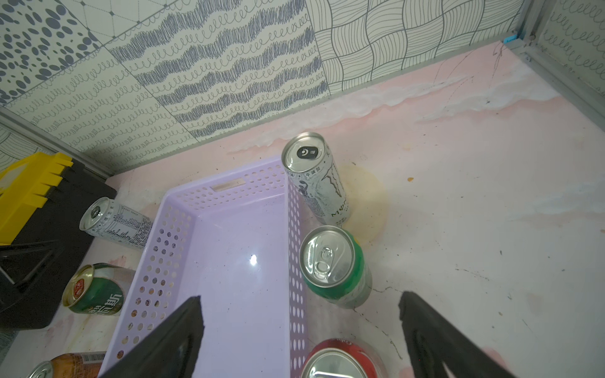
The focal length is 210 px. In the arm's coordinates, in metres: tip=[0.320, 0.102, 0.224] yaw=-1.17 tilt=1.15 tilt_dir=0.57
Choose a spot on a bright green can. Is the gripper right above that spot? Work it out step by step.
Bright green can: at (334, 265)
Going straight down, the gripper lands at: (362, 339)
Offset right in the picture ≈ -0.002 m
Offset up in the picture ≈ 0.046 m
Picture right, in the arm's axes = (cos(yaw), sin(yaw)) = (cos(-1.17), sin(-1.17)) = (0.390, -0.921)
Picture up, in the arm's axes = (-sin(yaw), cos(yaw)) = (0.921, 0.390)
Move = offset right × picture right + offset up × picture up = -0.002 × (0.390, -0.921) + 0.046 × (0.921, 0.390) = (0.042, 0.020) m
New position = tip + move = (0.320, 0.102) + (0.042, 0.020) = (0.362, 0.122) m
Length of the move = √(0.042² + 0.020²) = 0.047 m
Lined up (within 0.02 m)? 0.047 ≥ 0.02, so no
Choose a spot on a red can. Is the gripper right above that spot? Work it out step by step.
Red can: at (341, 359)
Going straight down, the gripper lands at: (362, 339)
Offset right in the picture ≈ -0.005 m
Offset up in the picture ≈ -0.019 m
Picture right, in the arm's axes = (cos(yaw), sin(yaw)) = (cos(-1.17), sin(-1.17)) = (0.390, -0.921)
Picture up, in the arm's axes = (-sin(yaw), cos(yaw)) = (0.921, 0.390)
Move = offset right × picture right + offset up × picture up = -0.005 × (0.390, -0.921) + (-0.019) × (0.921, 0.390) = (-0.019, -0.003) m
New position = tip + move = (0.320, 0.102) + (-0.019, -0.003) = (0.301, 0.099) m
Length of the move = √((-0.019)² + (-0.003)²) = 0.019 m
Lined up (within 0.02 m)? 0.019 < 0.02, so yes
